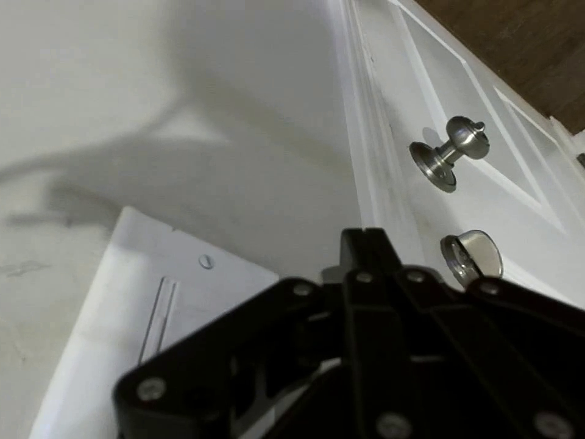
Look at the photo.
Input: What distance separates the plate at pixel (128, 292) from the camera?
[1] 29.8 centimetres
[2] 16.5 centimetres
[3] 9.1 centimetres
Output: 2
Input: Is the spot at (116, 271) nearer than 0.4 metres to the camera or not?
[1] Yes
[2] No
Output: 1
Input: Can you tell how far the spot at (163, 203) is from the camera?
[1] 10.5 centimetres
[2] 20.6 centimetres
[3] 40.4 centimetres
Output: 2
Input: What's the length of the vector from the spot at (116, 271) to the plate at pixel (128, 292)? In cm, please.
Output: 1.0 centimetres
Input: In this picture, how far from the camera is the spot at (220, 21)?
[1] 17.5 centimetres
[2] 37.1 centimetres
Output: 2
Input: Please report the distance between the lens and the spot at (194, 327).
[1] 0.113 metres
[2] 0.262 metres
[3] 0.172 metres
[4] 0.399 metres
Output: 3
